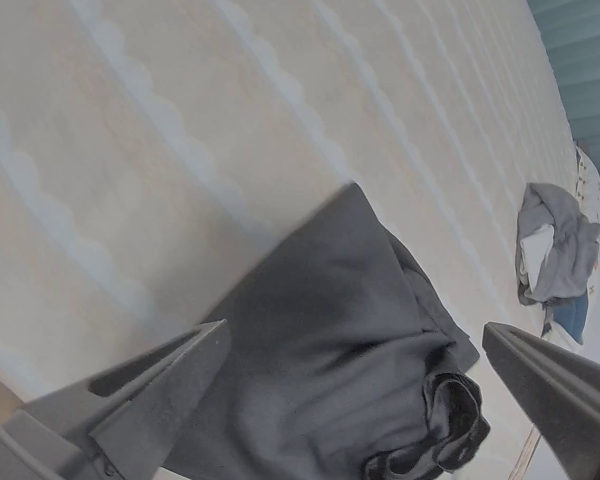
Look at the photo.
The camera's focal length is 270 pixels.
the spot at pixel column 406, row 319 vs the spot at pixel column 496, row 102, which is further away spot at pixel column 496, row 102
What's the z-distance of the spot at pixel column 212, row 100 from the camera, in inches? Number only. 5.8
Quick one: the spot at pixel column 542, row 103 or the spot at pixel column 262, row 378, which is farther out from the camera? spot at pixel column 542, row 103
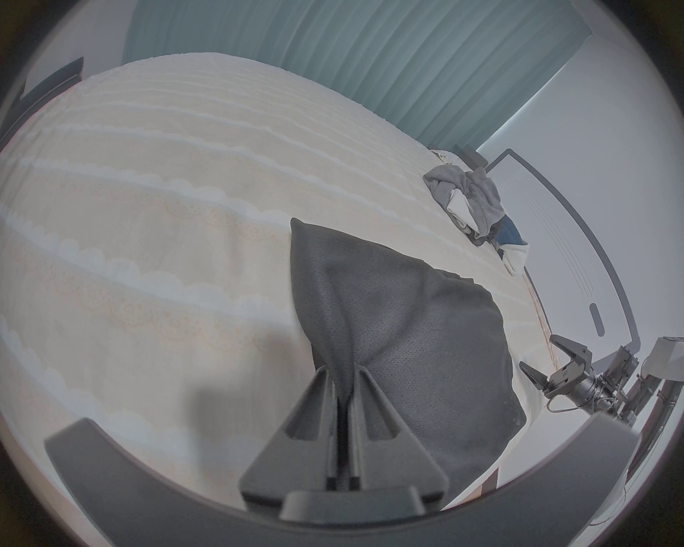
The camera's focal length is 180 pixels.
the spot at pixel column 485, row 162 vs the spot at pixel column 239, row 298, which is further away spot at pixel column 485, row 162
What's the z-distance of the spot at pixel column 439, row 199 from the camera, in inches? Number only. 15.2
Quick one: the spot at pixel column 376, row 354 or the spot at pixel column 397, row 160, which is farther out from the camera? spot at pixel column 397, row 160
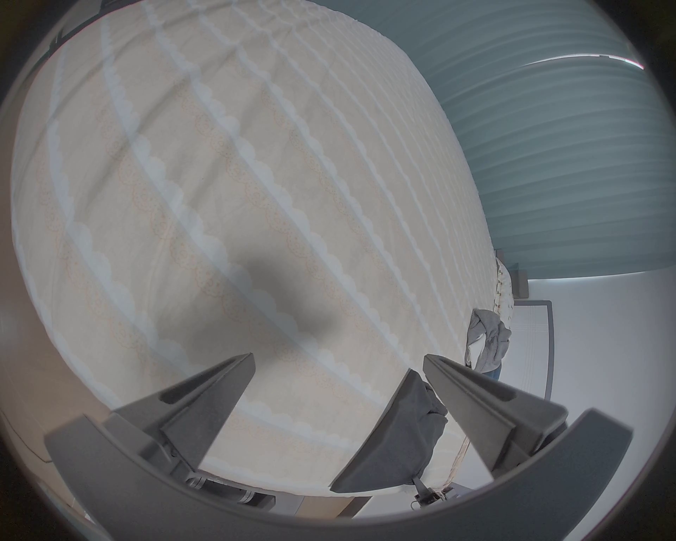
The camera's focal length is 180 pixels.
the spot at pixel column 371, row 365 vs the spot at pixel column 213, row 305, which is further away spot at pixel column 371, row 365
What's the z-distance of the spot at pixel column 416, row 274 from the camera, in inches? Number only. 11.7
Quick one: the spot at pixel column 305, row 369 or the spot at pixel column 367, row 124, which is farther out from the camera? spot at pixel column 367, row 124
